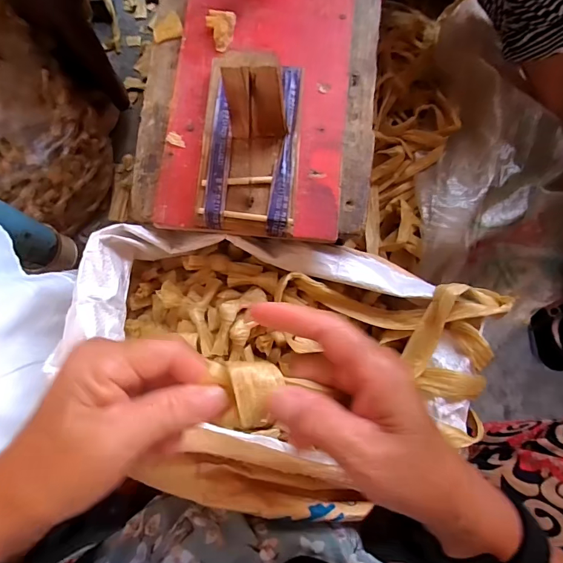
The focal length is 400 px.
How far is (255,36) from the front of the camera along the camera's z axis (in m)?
0.400

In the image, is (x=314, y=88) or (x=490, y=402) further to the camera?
(x=490, y=402)

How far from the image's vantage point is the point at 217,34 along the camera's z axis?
0.388 meters

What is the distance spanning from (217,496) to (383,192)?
59.5 cm

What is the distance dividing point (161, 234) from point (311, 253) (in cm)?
14.6

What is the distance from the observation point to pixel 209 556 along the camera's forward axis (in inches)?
12.33

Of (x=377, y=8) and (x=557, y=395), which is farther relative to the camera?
(x=557, y=395)

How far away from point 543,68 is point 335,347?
0.727 meters

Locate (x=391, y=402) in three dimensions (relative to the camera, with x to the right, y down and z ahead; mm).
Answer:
(54, 59, 197)

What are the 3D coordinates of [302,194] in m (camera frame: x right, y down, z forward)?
(0.020, -0.080, 0.372)

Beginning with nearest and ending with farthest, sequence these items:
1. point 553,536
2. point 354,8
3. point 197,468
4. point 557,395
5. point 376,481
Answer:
point 376,481
point 197,468
point 553,536
point 354,8
point 557,395

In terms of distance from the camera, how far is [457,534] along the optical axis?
0.692 ft

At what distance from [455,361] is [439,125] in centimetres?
47.8

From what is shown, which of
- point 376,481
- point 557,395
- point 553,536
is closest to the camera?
point 376,481

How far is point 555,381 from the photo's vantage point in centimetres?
75.1

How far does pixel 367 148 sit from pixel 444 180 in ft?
1.196

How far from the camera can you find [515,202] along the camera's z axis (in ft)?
2.274

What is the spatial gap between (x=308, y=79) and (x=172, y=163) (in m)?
0.155

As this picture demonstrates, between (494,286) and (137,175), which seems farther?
(494,286)

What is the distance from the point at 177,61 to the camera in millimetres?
400

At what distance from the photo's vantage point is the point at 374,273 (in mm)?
402

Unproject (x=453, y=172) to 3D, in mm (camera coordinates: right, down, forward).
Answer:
(294, -187, 691)

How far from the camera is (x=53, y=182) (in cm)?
70.1
